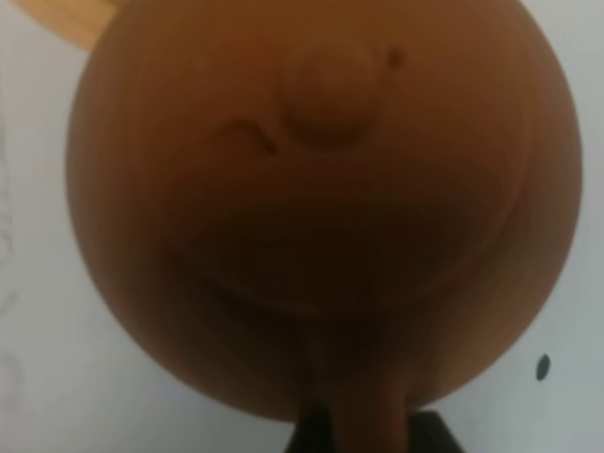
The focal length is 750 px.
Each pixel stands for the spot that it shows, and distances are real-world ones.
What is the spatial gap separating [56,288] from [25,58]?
5.4 centimetres

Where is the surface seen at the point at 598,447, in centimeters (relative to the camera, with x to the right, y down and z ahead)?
(12.6, 9.4, 31.6)

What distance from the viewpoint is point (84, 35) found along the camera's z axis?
18.1 centimetres

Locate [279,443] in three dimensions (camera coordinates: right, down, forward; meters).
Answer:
(-0.007, 0.065, 0.225)

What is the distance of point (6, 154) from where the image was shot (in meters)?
0.177

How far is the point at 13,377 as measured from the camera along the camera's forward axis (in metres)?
0.183

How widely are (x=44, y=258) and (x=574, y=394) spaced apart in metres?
0.219

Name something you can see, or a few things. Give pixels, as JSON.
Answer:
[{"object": "teapot", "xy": [324, 179]}]

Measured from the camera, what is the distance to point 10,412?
184 mm

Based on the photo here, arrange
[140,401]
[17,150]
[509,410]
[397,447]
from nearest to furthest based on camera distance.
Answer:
1. [397,447]
2. [17,150]
3. [140,401]
4. [509,410]

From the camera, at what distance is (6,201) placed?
17.8 cm

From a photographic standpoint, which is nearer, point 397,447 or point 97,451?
point 397,447

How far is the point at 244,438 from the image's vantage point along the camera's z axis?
21.8 cm

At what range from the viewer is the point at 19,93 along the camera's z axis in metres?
0.177

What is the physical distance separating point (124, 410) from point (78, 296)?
3.3cm

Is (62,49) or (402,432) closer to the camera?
(402,432)

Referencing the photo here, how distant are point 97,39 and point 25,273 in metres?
0.057

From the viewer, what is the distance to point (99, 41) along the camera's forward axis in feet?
0.589
